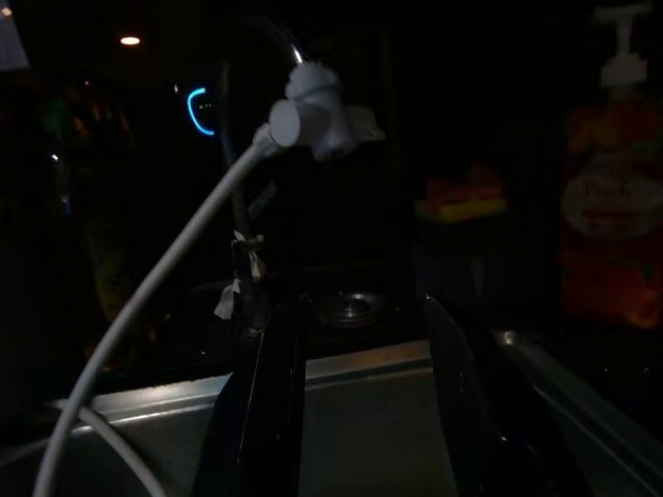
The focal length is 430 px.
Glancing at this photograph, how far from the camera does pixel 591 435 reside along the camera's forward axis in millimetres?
316

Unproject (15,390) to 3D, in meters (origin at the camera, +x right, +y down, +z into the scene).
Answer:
(-0.283, 0.127, 0.385)

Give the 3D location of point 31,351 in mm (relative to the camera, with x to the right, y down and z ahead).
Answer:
(-273, 93, 390)

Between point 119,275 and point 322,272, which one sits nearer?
point 119,275

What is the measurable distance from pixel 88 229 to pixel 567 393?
0.46 m

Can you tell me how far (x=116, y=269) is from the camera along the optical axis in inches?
17.29

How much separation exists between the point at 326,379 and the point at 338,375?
0.01 m

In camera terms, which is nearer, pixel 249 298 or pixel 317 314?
pixel 249 298

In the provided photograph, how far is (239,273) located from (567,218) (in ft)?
1.05

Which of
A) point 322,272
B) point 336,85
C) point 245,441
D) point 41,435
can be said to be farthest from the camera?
point 322,272

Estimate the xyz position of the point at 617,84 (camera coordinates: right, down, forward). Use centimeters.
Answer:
(24.4, -14.0, 36.3)

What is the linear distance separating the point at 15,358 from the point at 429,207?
0.42 meters

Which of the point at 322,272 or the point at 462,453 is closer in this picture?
the point at 462,453

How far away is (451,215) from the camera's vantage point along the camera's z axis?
0.44 metres

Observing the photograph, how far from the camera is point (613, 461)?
29.3cm

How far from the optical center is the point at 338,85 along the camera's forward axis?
29.3 centimetres

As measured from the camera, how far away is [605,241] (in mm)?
381

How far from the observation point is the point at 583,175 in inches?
15.13

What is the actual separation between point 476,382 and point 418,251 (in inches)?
16.21

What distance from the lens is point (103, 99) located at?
1.526 feet

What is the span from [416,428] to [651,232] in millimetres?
276

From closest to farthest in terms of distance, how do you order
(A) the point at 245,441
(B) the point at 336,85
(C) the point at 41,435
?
1. (A) the point at 245,441
2. (B) the point at 336,85
3. (C) the point at 41,435

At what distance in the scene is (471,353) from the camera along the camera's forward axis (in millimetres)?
81
